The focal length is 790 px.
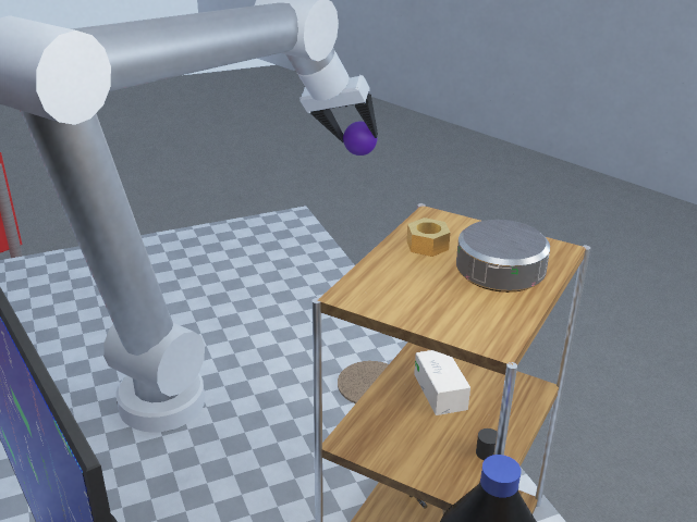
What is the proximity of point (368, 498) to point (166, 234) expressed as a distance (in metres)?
0.790

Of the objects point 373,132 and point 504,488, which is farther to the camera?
point 373,132

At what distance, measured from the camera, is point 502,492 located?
610 mm

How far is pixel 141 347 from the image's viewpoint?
1034 millimetres

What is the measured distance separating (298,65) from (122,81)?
0.419 m

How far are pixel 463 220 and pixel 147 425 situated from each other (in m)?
0.533

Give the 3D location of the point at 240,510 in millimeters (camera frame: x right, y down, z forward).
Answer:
(-133, 308, 975)

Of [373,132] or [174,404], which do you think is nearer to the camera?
[174,404]

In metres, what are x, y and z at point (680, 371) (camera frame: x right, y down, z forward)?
(1.059, 0.353, 2.530)

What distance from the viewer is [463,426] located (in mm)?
831

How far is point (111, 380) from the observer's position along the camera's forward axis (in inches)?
46.70

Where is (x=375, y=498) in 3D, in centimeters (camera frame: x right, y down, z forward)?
(3.3, 29.4, 97.9)

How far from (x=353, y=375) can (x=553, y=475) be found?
1.163 meters

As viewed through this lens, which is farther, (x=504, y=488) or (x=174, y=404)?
(x=174, y=404)

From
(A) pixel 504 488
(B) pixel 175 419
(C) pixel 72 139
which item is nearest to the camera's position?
(A) pixel 504 488

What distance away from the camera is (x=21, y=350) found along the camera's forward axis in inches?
19.80

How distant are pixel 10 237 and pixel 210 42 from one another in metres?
1.177

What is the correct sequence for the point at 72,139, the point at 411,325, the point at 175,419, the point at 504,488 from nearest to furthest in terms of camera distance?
the point at 504,488 < the point at 411,325 < the point at 72,139 < the point at 175,419

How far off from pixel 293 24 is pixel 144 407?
58.4cm

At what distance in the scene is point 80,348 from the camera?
49.27 inches

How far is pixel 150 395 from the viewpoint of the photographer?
108.5 centimetres

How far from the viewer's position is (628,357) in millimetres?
2590

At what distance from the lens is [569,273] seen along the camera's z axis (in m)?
0.756
